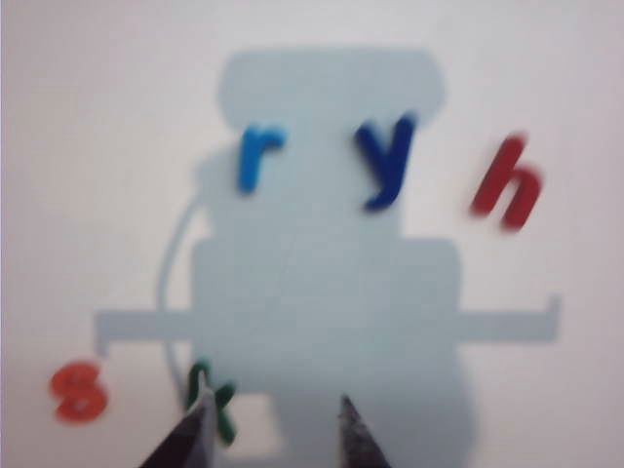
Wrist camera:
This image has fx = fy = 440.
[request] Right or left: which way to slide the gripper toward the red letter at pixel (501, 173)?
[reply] Right.
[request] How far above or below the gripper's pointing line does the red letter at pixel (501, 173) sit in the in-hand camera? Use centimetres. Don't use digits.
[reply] Up one centimetre.
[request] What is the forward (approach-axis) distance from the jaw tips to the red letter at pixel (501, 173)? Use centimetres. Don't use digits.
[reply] Ten centimetres.
